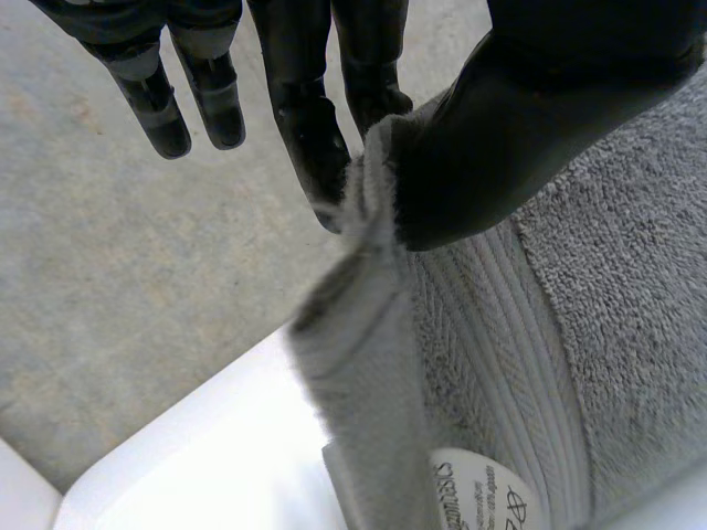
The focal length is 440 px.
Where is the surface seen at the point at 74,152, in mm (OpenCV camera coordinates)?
(-367, -152, 563)

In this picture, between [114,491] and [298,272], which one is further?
[298,272]

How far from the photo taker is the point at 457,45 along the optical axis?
2.606 ft

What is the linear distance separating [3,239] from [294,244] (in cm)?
38.0

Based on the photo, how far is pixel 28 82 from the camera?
536 millimetres

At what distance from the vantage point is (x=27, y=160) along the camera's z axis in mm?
543

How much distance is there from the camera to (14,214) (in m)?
0.543

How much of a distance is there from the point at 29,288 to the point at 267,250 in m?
0.317

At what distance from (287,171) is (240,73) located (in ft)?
0.517

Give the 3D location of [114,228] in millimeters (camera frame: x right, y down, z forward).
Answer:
(-329, -56, 591)

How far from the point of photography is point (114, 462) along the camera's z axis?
1.891ft

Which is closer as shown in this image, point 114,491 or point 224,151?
point 114,491

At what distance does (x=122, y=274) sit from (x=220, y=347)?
0.176 meters

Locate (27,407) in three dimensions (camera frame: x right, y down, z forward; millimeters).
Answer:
(-434, 185, 570)

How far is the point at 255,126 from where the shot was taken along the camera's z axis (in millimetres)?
658

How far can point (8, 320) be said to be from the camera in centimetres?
55.2

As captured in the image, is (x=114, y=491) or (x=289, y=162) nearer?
(x=114, y=491)

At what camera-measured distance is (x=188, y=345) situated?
2.127 ft

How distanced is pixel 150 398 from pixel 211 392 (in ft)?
0.328

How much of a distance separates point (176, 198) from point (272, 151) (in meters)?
0.160

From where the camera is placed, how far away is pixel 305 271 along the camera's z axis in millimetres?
714
